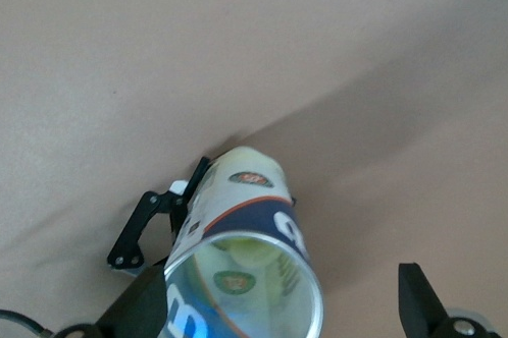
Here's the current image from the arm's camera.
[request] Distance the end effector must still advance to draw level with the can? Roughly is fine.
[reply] 68 mm.
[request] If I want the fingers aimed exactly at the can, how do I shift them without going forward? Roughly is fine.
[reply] 28 mm left, 50 mm down.
